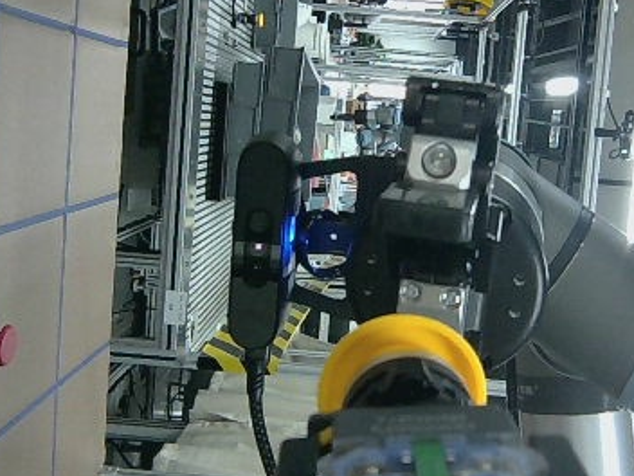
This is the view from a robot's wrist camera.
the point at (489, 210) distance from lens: 24 centimetres
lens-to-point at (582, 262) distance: 41 centimetres
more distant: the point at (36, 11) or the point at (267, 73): The point at (267, 73)
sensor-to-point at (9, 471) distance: 104 centimetres
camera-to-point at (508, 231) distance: 30 centimetres
